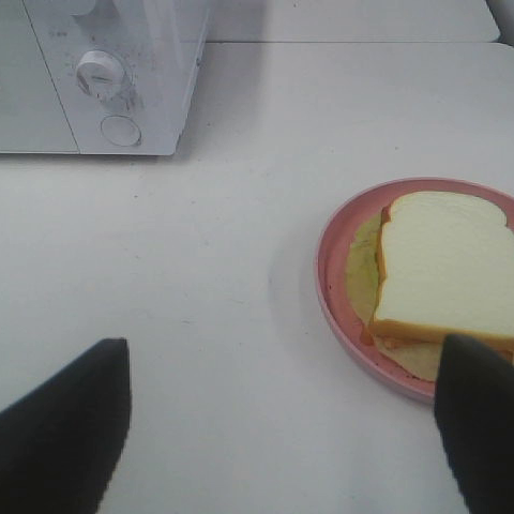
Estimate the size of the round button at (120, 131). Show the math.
Real size ≈ 3.6 cm
Opposite edges: (102, 131), (140, 131)
Size in pixels = 140 - 102 = 38 px
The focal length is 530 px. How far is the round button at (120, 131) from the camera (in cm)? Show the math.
Depth = focal length · real size / size in pixels = 530 · 3.6 / 38 = 50.2 cm
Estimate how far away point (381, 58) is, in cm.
65.5
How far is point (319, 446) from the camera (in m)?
0.34
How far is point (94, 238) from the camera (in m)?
0.46
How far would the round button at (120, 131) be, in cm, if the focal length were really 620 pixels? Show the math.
Depth = focal length · real size / size in pixels = 620 · 3.6 / 38 = 58.7 cm
